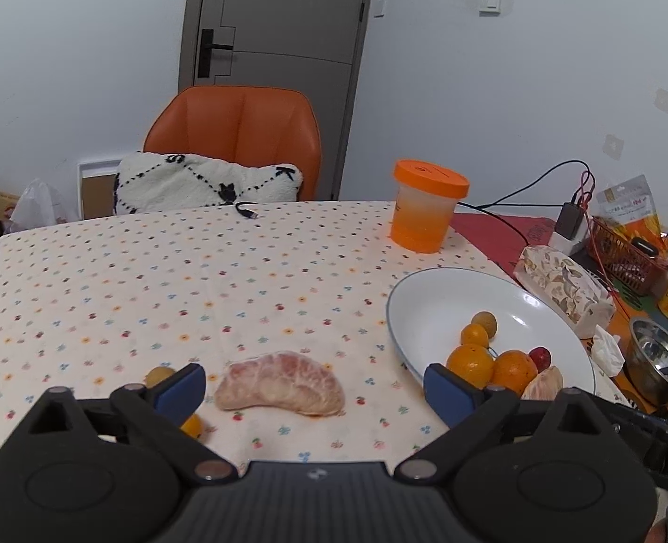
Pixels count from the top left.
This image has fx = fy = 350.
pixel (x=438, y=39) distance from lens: 1061 mm
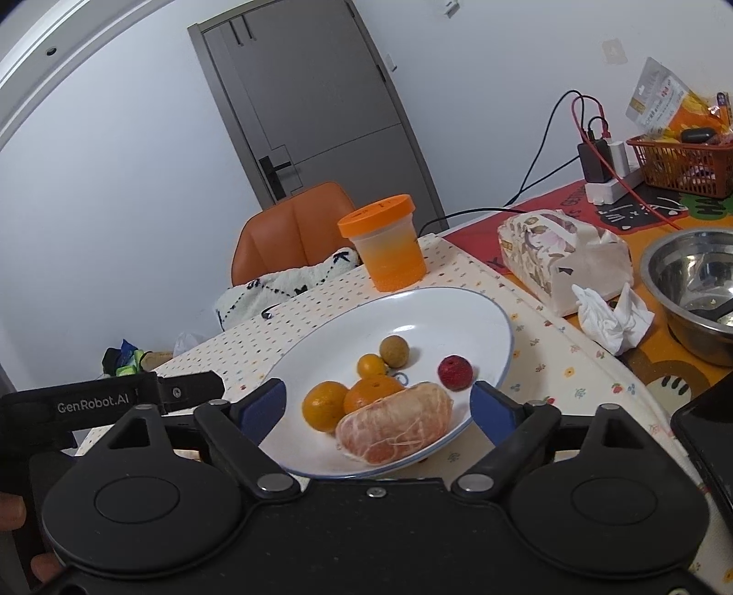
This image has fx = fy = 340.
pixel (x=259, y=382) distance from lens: 357 mm
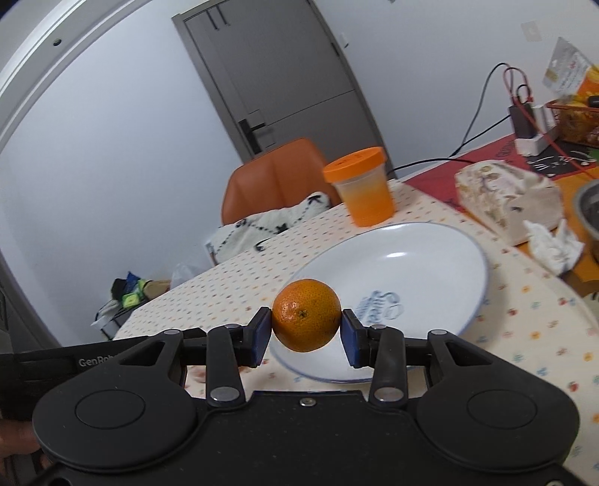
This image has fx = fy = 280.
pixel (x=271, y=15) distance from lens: 1296 mm
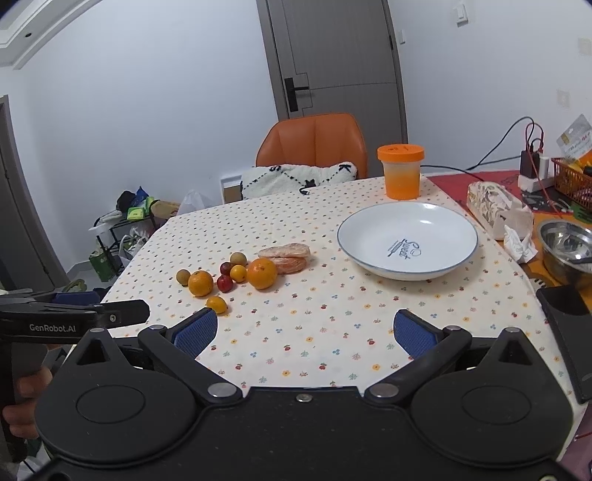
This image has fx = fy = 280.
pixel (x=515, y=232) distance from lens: 309 mm
